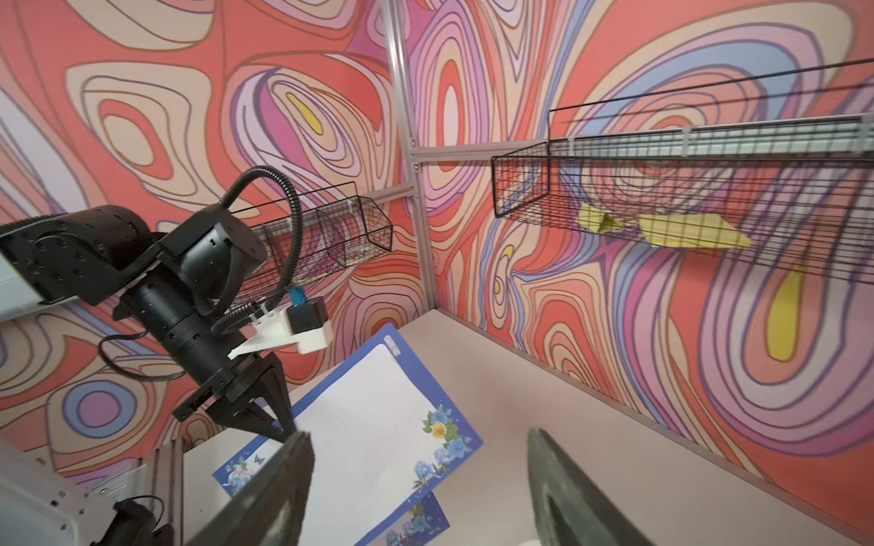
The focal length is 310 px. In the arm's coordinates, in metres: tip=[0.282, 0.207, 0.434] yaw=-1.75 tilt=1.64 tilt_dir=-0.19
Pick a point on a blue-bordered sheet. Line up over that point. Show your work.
Blue-bordered sheet: pixel (369, 426)
Where the gripper would land: below the picture
Error right in the picture ≈ -0.081 m
Error up in the picture ≈ 0.182 m
Picture right, in the arm's axes = (cos(yaw), sin(yaw)) = (cos(-1.75), sin(-1.75)) = (-0.178, -0.984)
Picture up, in the arm's axes = (-sin(yaw), cos(yaw)) = (0.984, -0.178)
Move = error right × picture right + error up × picture up = -0.081 × (-0.178, -0.984) + 0.182 × (0.984, -0.178) = (0.194, 0.047) m
Target = tip + move = (0.282, 0.207) + (0.194, 0.047) = (0.476, 0.254) m
Distance to move = √(0.194² + 0.047²) = 0.200 m
Already lined up (within 0.02 m)? 0.200 ≥ 0.02, so no
